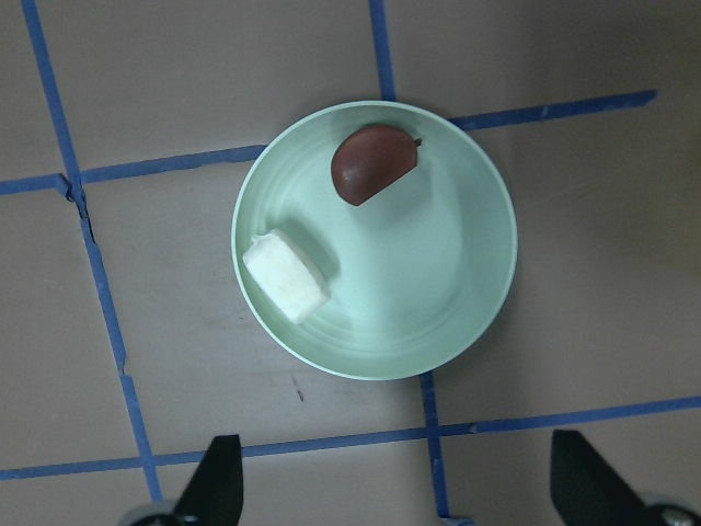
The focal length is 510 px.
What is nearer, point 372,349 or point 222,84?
point 222,84

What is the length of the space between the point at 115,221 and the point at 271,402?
18.6 centimetres

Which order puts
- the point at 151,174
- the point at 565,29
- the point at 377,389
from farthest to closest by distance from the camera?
the point at 377,389, the point at 151,174, the point at 565,29

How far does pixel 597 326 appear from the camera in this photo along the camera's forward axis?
391mm

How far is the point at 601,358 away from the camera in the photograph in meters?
0.397

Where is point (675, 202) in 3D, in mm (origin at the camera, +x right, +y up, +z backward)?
(234, 46, -368)

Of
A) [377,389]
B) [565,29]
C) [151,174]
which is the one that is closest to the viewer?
[565,29]

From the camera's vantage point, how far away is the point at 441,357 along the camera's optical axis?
376mm

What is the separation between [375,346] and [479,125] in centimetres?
18.0

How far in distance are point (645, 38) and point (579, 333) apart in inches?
8.43

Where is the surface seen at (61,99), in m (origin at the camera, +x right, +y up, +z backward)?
(-0.210, 0.119, -0.365)

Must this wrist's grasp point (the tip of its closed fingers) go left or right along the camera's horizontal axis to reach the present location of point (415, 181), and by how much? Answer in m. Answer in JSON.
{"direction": "right", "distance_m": 0.032}

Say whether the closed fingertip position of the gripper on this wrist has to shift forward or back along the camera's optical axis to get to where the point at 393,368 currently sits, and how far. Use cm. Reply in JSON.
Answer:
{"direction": "forward", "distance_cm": 22.0}

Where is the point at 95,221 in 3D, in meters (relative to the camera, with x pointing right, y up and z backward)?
(-0.195, 0.033, -0.384)

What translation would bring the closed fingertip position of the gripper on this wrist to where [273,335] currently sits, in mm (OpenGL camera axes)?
(-71, 6, -211)

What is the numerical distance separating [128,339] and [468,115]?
31.2cm

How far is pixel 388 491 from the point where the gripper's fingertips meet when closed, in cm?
30.1

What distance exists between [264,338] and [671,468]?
0.350 m

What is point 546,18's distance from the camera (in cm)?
34.4

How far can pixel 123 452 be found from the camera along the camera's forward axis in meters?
0.428

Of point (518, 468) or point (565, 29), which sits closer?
point (565, 29)

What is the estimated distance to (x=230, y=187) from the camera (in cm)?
37.7

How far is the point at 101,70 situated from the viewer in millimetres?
360

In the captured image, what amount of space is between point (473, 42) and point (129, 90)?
0.801 ft

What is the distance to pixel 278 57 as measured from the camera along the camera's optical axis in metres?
0.355

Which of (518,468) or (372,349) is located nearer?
(372,349)

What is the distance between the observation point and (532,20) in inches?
13.55
